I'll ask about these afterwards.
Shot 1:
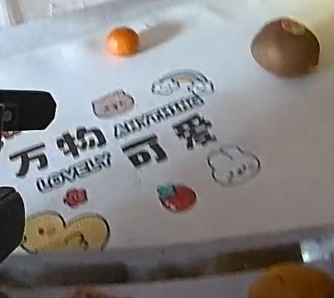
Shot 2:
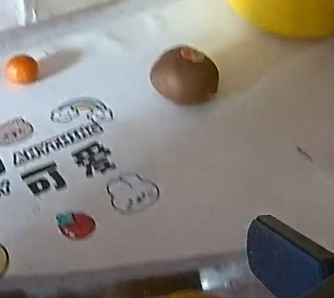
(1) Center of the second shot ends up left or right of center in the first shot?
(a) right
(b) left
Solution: (a)
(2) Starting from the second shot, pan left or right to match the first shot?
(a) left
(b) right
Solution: (a)
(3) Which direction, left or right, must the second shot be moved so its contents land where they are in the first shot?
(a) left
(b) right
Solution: (b)
